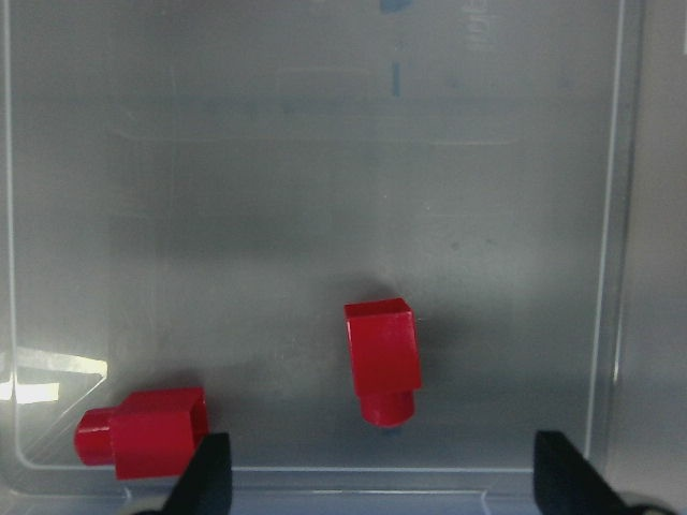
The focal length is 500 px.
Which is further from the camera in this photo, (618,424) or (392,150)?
(618,424)

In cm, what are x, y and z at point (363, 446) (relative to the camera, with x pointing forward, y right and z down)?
(24.9, 0.8, 9.5)

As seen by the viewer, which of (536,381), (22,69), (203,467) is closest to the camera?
(203,467)

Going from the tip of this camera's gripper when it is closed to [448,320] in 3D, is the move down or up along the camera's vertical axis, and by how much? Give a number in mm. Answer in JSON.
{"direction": "up", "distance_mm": 27}

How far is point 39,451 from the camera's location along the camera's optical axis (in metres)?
0.236

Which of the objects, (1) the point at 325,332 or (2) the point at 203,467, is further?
(1) the point at 325,332

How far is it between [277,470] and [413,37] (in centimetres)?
21.9

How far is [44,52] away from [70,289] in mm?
107

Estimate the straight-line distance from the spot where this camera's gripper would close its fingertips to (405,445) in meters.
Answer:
0.099

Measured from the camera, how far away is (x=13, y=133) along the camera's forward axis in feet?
0.727

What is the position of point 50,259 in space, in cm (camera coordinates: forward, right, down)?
(22.8, -13.7, 0.1)

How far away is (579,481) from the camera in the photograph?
0.118 meters

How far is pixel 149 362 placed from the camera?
0.775 ft

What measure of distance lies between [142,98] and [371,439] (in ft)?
0.642

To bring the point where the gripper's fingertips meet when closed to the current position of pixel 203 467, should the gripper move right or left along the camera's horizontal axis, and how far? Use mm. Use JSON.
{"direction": "left", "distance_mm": 48}

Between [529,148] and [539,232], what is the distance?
41 millimetres

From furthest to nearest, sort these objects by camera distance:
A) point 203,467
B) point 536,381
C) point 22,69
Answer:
1. point 536,381
2. point 22,69
3. point 203,467

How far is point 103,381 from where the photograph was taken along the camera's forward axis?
9.27 inches

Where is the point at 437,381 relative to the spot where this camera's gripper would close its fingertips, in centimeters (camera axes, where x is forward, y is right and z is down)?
(8.8, 3.3, 0.4)

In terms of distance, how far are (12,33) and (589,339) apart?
30.8 centimetres

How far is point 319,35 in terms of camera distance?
0.228 m

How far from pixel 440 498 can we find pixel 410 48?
223 mm

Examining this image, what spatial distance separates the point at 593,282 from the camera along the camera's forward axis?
0.821 ft

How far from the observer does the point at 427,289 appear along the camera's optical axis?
0.244 m

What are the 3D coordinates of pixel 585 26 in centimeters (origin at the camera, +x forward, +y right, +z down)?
(23.6, 11.3, -11.0)

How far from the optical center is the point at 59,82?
0.725 ft
